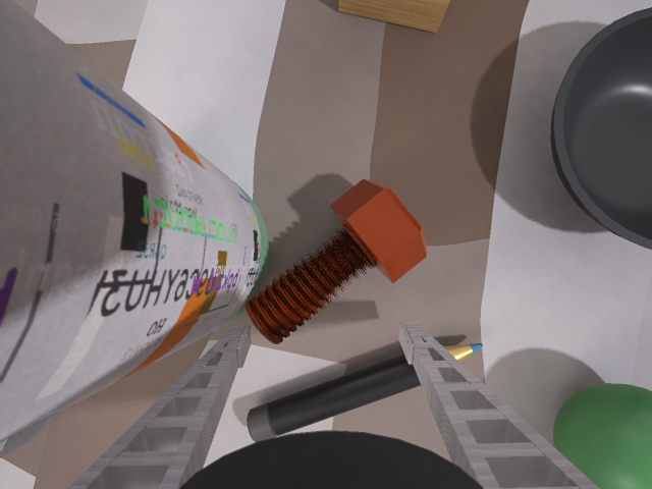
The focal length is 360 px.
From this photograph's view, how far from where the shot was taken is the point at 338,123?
0.149m

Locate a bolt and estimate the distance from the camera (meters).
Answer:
(337,262), 0.123 meters

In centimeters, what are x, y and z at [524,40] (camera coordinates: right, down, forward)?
(8.1, -8.4, 14.9)

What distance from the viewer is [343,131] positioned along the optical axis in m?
0.149

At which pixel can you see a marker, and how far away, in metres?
[339, 395], 0.131 metres

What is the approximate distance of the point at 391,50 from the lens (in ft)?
0.494

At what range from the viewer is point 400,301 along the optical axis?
0.472 feet

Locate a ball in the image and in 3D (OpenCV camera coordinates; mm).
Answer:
(608,435), at (83, 56, 107)

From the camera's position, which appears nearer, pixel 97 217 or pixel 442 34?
pixel 97 217

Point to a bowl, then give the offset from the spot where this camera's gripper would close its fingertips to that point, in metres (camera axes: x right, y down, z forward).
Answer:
(609, 128), offset (0.111, -0.076, 0.014)

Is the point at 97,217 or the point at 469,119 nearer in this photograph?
the point at 97,217

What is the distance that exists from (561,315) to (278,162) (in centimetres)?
12.7

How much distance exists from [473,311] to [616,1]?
0.458 ft

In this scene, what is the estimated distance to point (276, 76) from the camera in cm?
15.1

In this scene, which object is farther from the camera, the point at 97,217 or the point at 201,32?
the point at 201,32

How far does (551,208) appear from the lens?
0.144m

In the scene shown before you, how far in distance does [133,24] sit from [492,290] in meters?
0.185

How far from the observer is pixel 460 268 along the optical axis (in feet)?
0.472

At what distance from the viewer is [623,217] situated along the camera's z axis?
13.5 cm

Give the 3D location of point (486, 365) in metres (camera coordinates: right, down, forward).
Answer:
(0.062, 0.047, 0.141)

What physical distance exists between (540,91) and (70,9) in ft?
0.658
